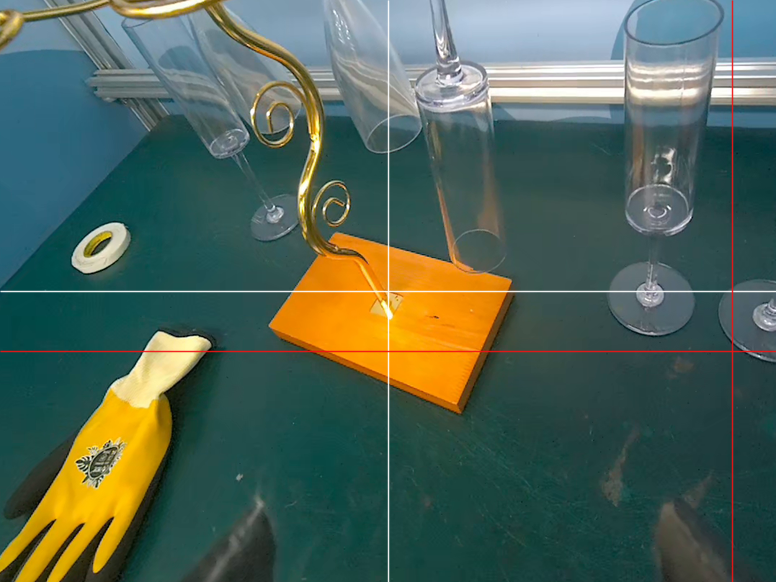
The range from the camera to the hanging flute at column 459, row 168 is 12.4 inches.
